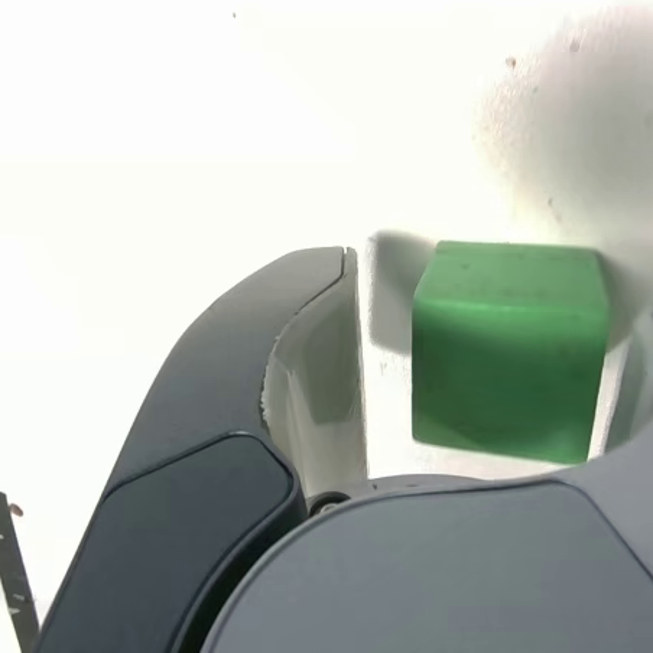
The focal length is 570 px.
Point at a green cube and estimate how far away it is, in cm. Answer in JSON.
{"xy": [510, 319], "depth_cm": 11.7}
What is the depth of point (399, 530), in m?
0.057
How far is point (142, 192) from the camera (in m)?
0.178
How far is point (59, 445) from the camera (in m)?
0.244
